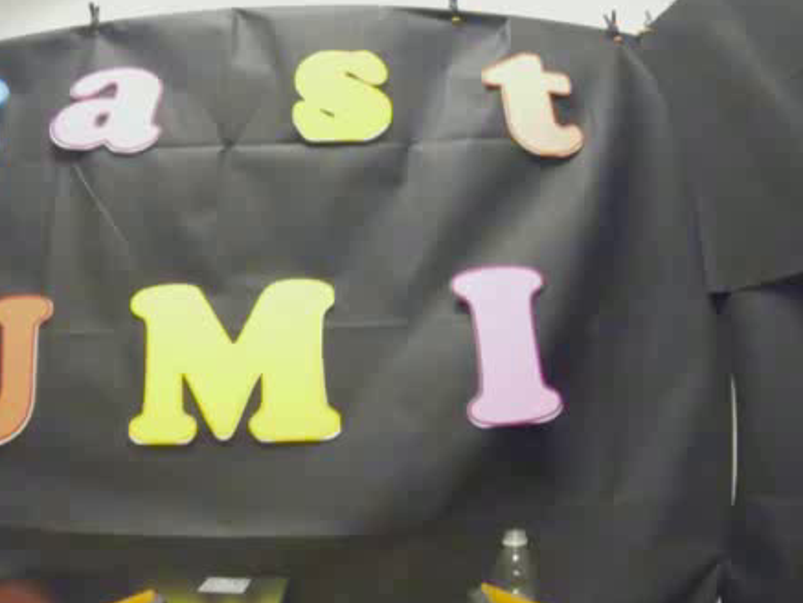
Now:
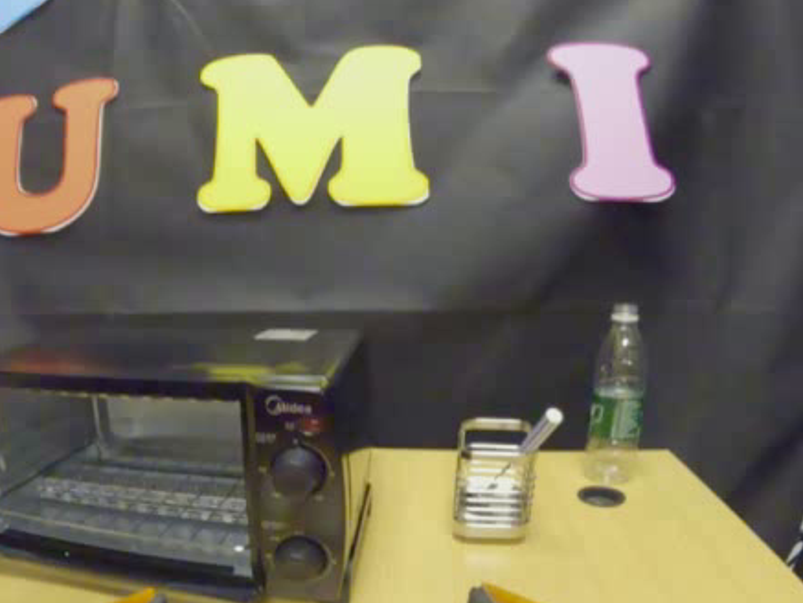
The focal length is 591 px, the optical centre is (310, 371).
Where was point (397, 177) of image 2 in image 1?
[312, 414]
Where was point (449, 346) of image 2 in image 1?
[359, 560]
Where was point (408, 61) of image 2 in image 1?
[323, 296]
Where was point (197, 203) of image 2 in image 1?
[128, 434]
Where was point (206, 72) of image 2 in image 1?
[136, 300]
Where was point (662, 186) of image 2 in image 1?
[551, 407]
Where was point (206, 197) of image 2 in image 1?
[136, 430]
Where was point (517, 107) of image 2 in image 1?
[421, 340]
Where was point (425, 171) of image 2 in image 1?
[337, 408]
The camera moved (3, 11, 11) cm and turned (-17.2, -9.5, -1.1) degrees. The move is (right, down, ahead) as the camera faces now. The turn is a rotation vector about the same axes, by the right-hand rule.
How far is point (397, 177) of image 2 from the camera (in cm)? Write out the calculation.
In image 1: (312, 414)
Lens distortion: too large to triangulate
Estimated depth ≈ 83.0 cm
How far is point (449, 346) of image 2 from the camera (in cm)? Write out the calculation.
In image 1: (359, 560)
Lens distortion: too large to triangulate
Estimated depth ≈ 83.1 cm
